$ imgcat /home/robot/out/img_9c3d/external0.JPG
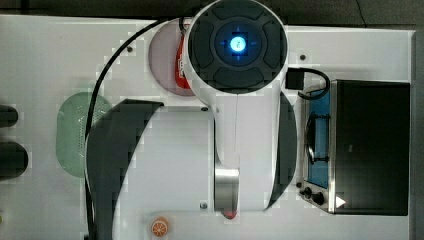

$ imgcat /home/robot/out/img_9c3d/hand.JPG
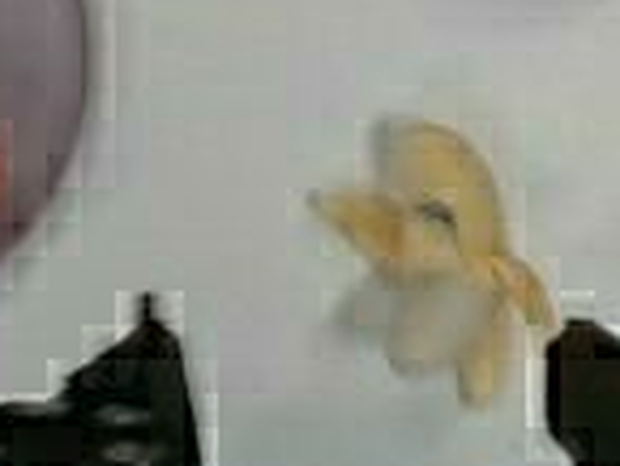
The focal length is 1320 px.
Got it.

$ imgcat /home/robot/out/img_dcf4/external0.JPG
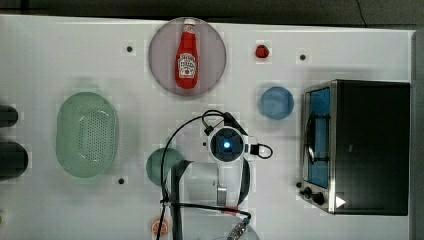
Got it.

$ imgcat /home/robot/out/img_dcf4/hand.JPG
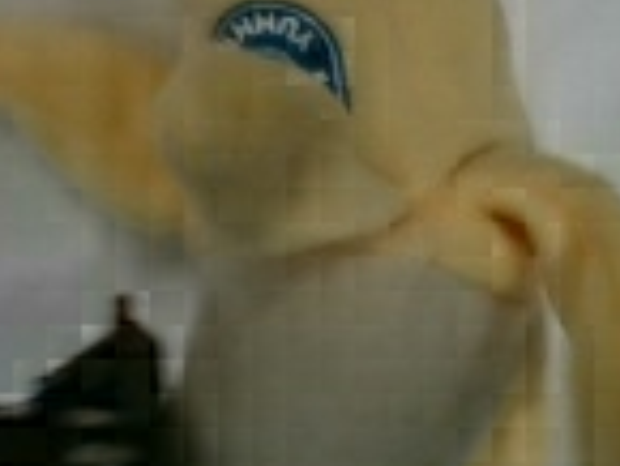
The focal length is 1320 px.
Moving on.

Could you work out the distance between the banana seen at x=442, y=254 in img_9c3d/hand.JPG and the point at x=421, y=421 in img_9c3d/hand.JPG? Approximately 74 mm.
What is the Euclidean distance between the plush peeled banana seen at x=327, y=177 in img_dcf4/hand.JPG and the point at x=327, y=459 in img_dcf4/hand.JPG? Approximately 33 mm.
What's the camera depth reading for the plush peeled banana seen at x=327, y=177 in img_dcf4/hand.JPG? Approximately 156 mm.
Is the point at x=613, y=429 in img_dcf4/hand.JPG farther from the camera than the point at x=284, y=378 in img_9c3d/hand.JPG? No.
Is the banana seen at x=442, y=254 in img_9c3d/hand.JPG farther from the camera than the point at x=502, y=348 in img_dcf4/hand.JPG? Yes.
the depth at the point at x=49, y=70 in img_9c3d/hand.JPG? Approximately 564 mm.
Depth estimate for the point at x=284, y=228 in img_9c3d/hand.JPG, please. Approximately 586 mm.
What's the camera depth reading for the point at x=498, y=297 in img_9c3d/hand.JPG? Approximately 601 mm.
